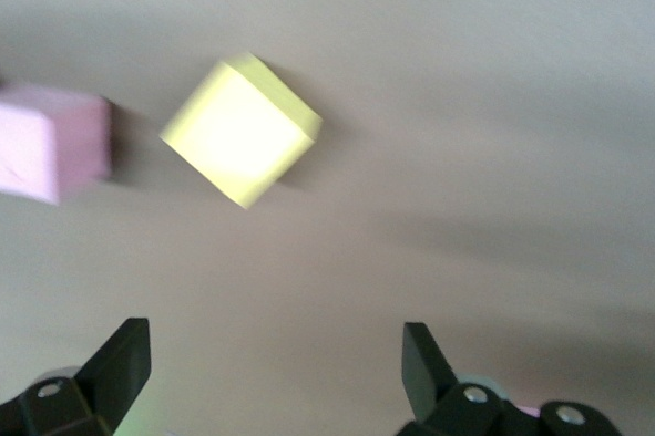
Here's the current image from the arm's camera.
Input: Should the camera swing right or left to bring the pink block at <36, 143> toward the centre of the view?
Output: Left.
Input: Which side should I shove the pink block at <36, 143> from, left or right, so it slides out of the frame across the more distant side edge?
Output: Left.
